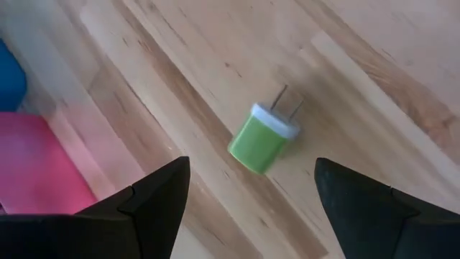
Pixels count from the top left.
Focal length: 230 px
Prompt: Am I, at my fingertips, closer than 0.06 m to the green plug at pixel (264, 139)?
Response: Yes.

